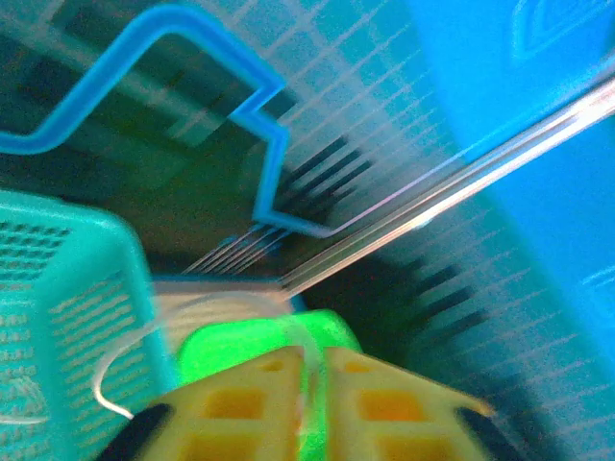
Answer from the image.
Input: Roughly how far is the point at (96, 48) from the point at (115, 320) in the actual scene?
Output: roughly 212 millimetres
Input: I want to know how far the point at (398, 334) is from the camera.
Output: roughly 677 millimetres
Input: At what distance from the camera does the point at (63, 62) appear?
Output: roughly 206 millimetres
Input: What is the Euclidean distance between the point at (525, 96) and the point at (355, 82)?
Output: roughly 297 millimetres
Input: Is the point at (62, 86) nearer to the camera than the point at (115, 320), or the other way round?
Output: the point at (62, 86)
